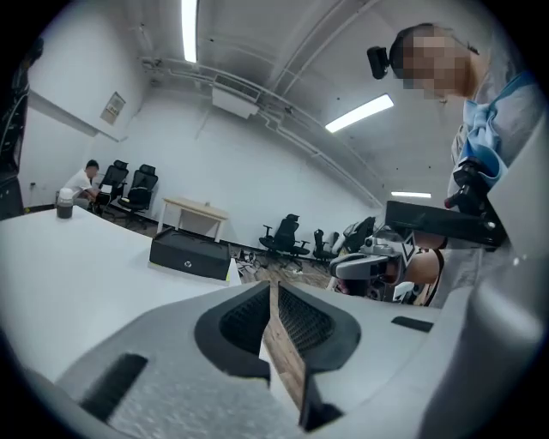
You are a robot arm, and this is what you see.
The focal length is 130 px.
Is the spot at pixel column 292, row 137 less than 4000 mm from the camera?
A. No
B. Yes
B
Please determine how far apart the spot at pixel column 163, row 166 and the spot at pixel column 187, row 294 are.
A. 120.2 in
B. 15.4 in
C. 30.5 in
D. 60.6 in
A
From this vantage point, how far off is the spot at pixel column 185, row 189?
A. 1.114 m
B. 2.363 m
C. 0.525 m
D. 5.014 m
B
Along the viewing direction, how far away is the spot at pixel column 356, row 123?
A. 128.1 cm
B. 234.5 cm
B
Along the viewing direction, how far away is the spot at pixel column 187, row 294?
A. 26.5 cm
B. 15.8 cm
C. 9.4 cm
A
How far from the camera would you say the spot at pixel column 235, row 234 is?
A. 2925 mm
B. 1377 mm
A
